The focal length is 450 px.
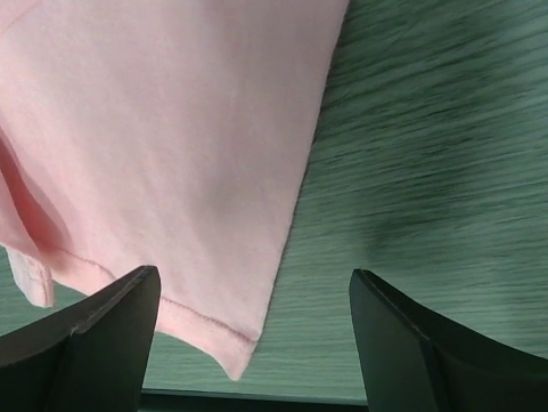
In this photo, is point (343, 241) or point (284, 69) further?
point (343, 241)

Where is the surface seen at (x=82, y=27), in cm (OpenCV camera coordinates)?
(-6.3, -5.8, 14.5)

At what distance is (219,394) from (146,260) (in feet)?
0.30

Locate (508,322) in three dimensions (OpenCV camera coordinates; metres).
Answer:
(0.078, 0.039, 0.148)

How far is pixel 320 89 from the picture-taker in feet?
0.42

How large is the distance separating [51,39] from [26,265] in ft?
0.32

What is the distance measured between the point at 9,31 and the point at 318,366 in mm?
177

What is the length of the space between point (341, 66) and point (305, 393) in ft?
0.49

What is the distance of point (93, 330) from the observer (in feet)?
0.30

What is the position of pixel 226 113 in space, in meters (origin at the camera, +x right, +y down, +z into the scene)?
(-0.015, -0.029, 0.143)

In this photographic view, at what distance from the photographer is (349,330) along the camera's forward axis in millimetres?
175

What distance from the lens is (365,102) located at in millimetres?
128

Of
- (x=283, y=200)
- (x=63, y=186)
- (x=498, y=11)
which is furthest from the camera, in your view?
(x=63, y=186)

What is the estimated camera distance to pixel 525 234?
0.431 feet

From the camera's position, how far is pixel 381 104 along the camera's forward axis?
127mm

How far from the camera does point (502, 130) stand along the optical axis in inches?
4.69

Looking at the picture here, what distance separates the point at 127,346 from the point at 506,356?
87 millimetres

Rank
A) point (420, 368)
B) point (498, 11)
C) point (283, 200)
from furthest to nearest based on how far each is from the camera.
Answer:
point (283, 200) > point (498, 11) > point (420, 368)

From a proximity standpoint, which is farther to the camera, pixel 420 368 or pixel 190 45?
pixel 190 45

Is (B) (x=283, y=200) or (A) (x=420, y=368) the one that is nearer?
(A) (x=420, y=368)

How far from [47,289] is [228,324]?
3.23 inches

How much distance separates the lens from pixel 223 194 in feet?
0.53

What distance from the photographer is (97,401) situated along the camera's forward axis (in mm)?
93
